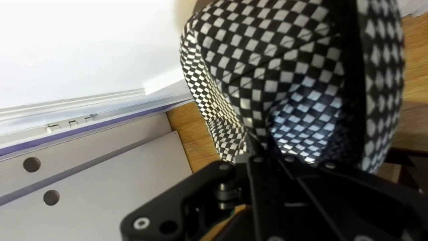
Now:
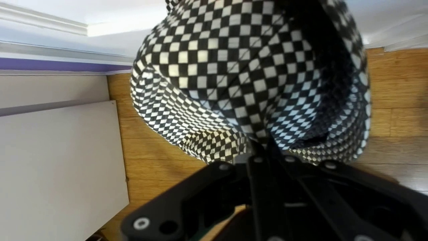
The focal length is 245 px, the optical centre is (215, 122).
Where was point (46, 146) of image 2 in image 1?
[134, 178]
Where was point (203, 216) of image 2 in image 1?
on the gripper
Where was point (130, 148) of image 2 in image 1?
[198, 168]
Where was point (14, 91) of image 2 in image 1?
[106, 141]
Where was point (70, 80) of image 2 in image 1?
[140, 123]
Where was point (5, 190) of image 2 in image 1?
[115, 215]
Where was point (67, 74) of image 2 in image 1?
[137, 119]
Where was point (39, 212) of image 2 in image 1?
hidden
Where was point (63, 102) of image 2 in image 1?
[139, 141]
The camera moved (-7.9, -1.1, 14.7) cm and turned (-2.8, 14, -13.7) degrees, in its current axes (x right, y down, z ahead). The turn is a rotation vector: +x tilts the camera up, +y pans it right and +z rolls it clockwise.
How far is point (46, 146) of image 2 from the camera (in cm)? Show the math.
Same point in image 1: (134, 178)
Lens distortion: small
Without the rotation = (134, 178) rotated by (2.8, -14, 13.7) degrees = (50, 141)
Shift in y = 141 - 146 = -5 px, too small to triangulate
Depth ~ 103.8 cm
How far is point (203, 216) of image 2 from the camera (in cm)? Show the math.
Same point in image 1: it moves with the camera, so can't triangulate
Depth ~ 10.8 cm
